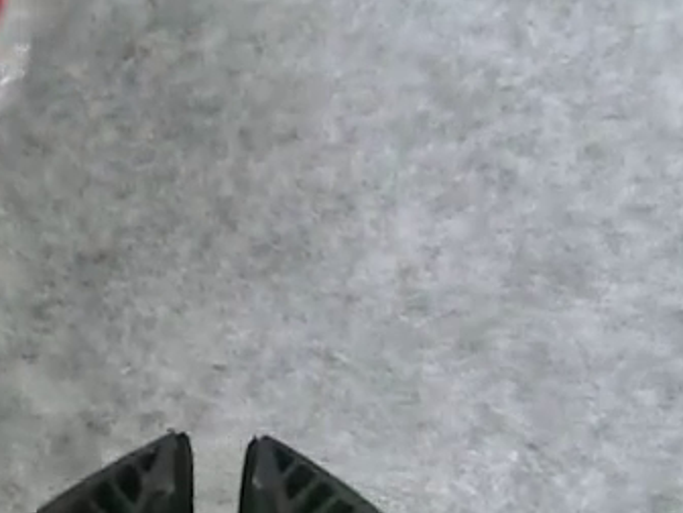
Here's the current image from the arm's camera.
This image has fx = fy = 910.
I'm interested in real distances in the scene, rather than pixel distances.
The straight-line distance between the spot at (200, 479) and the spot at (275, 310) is 3.8 cm.
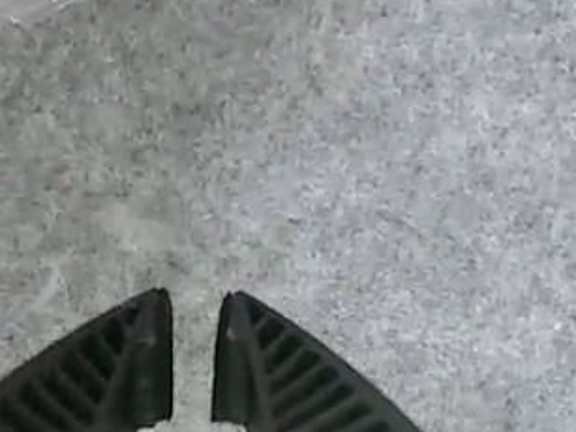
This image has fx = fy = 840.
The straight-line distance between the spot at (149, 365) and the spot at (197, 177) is 7.0 cm.
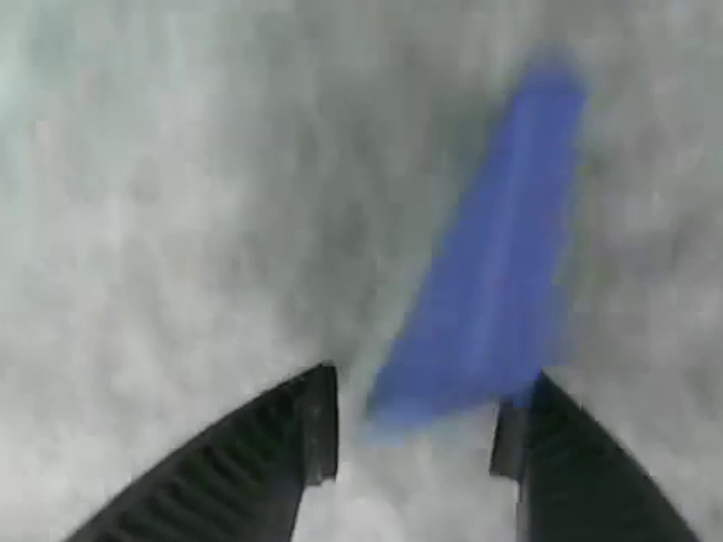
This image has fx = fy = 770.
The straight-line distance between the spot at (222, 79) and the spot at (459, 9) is 3.4 cm.
